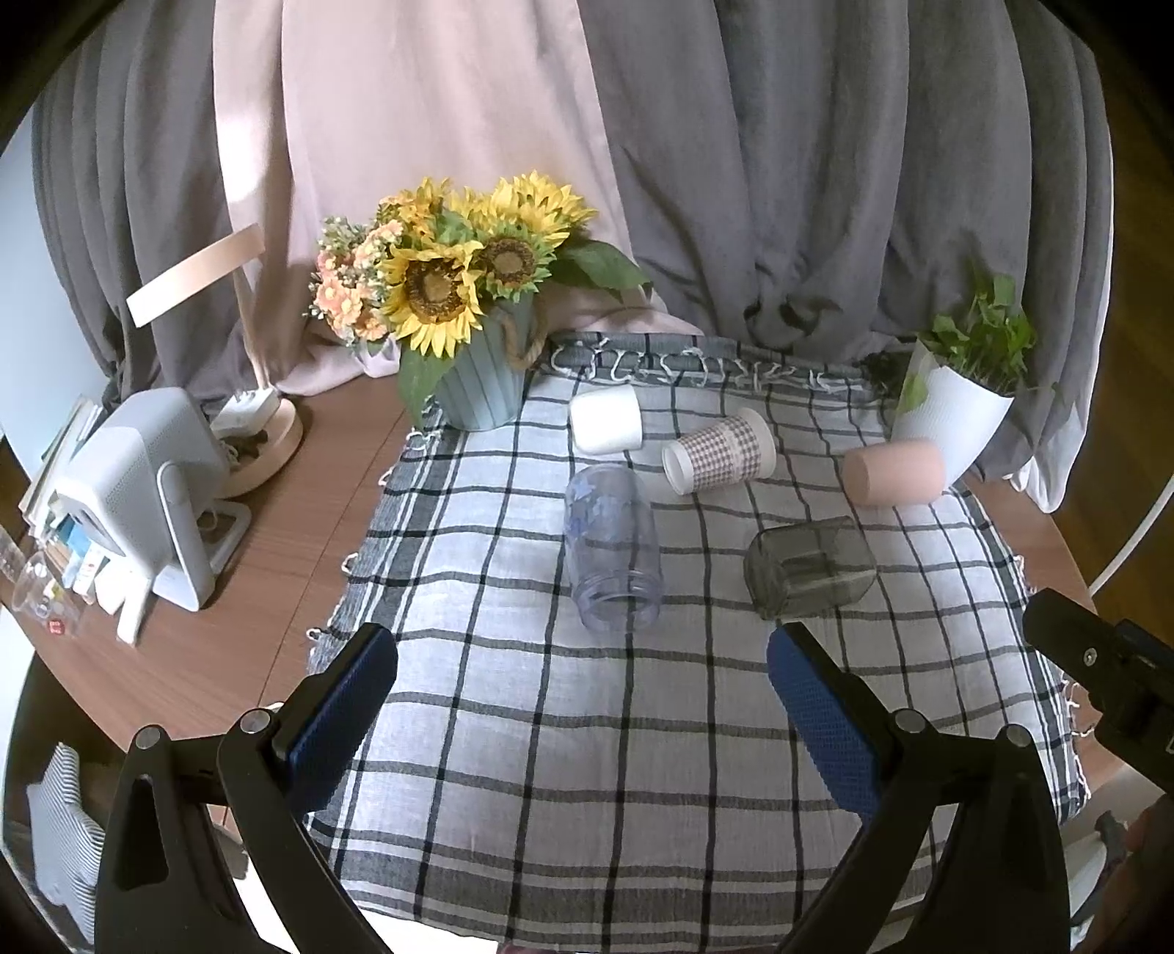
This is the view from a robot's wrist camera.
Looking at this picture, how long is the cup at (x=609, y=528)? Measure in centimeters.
About 13.2 centimeters
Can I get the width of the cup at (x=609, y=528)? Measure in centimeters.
About 6.4 centimeters
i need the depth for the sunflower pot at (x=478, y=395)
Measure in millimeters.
About 464 millimeters
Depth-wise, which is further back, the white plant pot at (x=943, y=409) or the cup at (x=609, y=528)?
The white plant pot
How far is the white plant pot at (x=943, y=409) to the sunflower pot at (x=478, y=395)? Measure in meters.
About 0.513 meters
